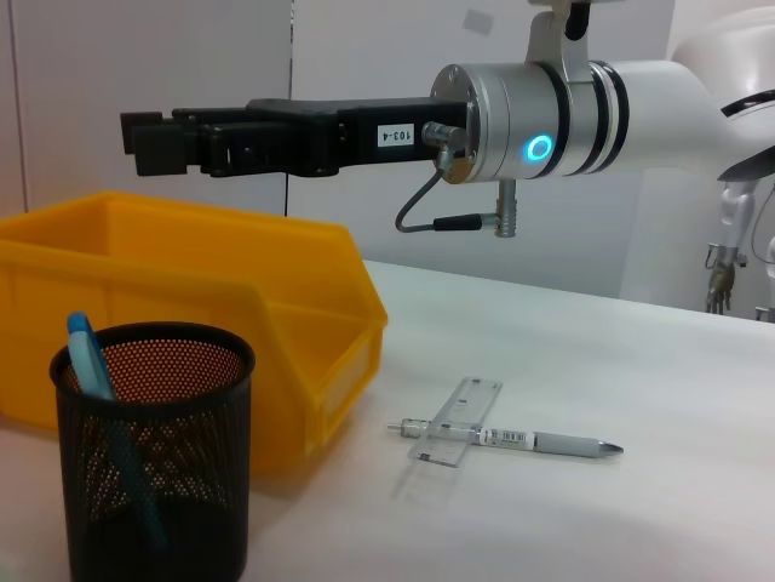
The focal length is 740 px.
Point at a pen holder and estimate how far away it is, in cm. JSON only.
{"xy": [158, 457], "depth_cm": 29.2}
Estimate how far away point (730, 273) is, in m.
2.267
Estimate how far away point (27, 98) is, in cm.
44.9
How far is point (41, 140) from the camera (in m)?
0.465
